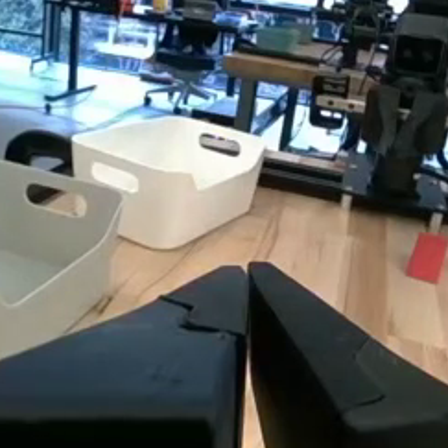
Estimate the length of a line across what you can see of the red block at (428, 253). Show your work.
Physical size ≈ 4.5 cm
Endpoints: (422, 278), (434, 234)
Apparent size = √((434 - 422)² + (278 - 234)²) = 46 px
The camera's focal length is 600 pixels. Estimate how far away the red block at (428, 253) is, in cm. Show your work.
Distance = focal length · physical size / apparent size = 600 · 4.5 / 46 = 58.7 cm
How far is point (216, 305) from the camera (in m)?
0.085
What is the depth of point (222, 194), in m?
0.604
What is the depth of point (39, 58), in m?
4.695
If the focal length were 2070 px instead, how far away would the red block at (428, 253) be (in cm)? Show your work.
Distance = focal length · physical size / apparent size = 2070 · 4.5 / 46 = 202.5 cm
